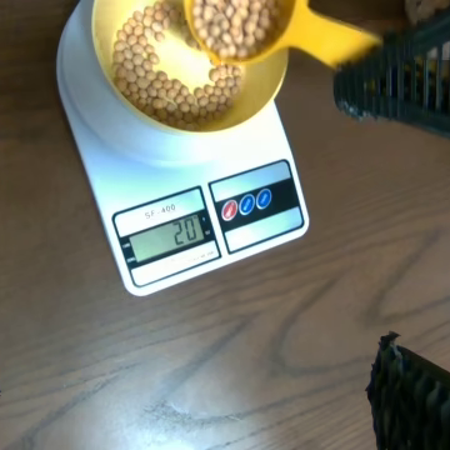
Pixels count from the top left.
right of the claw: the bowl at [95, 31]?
No

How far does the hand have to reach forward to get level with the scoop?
About 160 millimetres

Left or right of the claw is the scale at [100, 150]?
Left

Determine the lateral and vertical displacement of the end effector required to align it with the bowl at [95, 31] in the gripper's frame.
Left 50 millimetres, up 70 millimetres

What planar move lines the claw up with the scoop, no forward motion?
Right 28 millimetres, up 72 millimetres

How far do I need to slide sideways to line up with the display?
Left 9 millimetres

